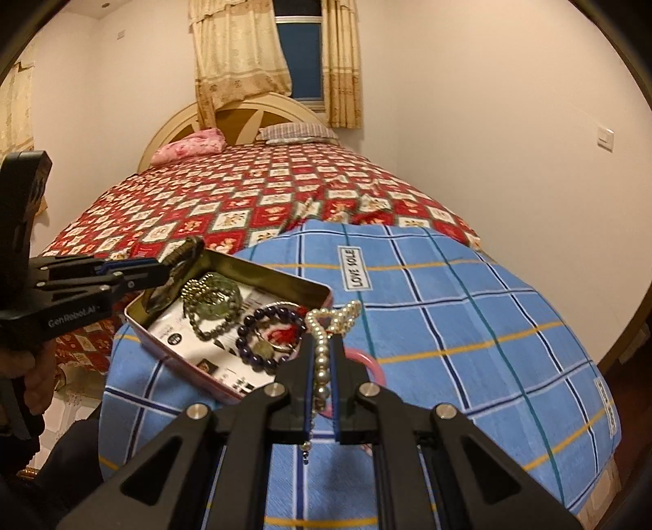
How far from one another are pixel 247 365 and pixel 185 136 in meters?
2.315

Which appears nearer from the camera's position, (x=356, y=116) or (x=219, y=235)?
(x=219, y=235)

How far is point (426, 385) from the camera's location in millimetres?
209

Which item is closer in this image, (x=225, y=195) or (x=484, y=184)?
(x=225, y=195)

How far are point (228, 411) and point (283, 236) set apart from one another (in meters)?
0.379

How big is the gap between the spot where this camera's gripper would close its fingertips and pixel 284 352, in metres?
0.127

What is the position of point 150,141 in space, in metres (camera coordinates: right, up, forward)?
(-1.541, 1.262, 1.667)

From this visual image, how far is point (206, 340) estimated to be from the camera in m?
0.254

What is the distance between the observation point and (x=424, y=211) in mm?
565

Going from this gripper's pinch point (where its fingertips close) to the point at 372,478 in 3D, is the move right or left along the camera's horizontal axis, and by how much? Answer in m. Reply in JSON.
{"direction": "right", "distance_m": 0.042}

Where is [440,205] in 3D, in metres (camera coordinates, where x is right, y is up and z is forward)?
(0.376, 0.223, 0.674)

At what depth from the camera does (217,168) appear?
1100 millimetres

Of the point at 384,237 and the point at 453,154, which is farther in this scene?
the point at 453,154

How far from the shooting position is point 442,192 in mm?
1651

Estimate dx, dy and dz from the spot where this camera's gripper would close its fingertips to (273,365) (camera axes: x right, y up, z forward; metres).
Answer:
(-0.043, -0.046, 0.094)

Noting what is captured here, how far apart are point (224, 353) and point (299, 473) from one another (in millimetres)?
144

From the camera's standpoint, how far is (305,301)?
29.2cm

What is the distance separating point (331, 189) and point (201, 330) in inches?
20.79

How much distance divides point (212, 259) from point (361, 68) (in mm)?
2425

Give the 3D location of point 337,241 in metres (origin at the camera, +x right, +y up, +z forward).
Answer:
(0.032, 0.059, 0.399)

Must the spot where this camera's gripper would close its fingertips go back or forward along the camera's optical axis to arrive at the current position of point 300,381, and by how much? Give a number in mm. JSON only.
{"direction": "back", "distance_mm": 47}

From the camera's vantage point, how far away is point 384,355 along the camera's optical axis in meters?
0.244

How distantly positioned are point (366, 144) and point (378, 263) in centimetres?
226.3

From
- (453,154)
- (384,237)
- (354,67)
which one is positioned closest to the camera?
(384,237)

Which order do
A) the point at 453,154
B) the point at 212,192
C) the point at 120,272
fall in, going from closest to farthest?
the point at 120,272, the point at 212,192, the point at 453,154

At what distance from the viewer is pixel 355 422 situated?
0.065 m

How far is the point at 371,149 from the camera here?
2.213 meters
